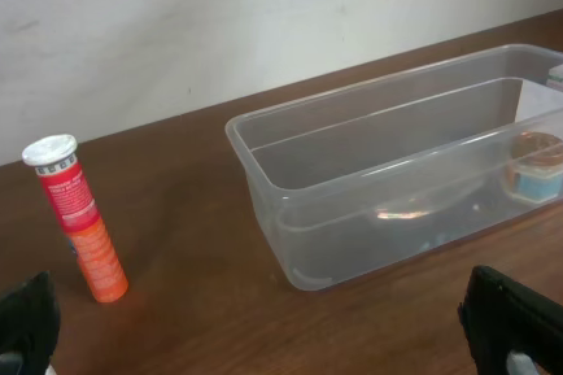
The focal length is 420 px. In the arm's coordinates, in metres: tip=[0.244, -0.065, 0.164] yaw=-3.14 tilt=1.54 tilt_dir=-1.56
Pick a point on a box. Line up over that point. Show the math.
Box: pixel (343, 140)
Spot straight below the gripper: below the image
Offset right in the image ≈ 0.058 m
Offset up in the image ≈ 0.289 m
Image right, in the arm's axes = (cos(yaw), sin(yaw)) = (cos(-3.14), sin(-3.14)) = (-1.000, -0.002)
Image up, in the arm's axes = (-sin(yaw), cos(yaw)) = (0.002, -1.000)
Move = offset right × image right + offset up × image up = 0.058 × (-1.000, -0.002) + 0.289 × (0.002, -1.000) = (-0.057, -0.289) m
Target = tip + move = (0.244, -0.065) + (-0.057, -0.289) = (0.187, -0.354) m
Length of the move = √((-0.057)² + (-0.289)²) = 0.295 m
Lined up before the move (within 0.02 m)? 0.295 ≥ 0.02, so no
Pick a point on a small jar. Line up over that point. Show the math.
Small jar: pixel (536, 166)
Spot straight below the gripper: below the image
Offset right in the image ≈ 0.201 m
Offset up in the image ≈ 0.218 m
Image right, in the arm's axes = (cos(yaw), sin(yaw)) = (cos(-3.14), sin(-3.14)) = (-1.000, -0.002)
Image up, in the arm's axes = (-sin(yaw), cos(yaw)) = (0.002, -1.000)
Move = offset right × image right + offset up × image up = 0.201 × (-1.000, -0.002) + 0.218 × (0.002, -1.000) = (-0.201, -0.218) m
Target = tip + move = (0.244, -0.065) + (-0.201, -0.218) = (0.043, -0.283) m
Length of the move = √((-0.201)² + (-0.218)²) = 0.297 m
Lined up before the move (within 0.02 m)? 0.297 ≥ 0.02, so no
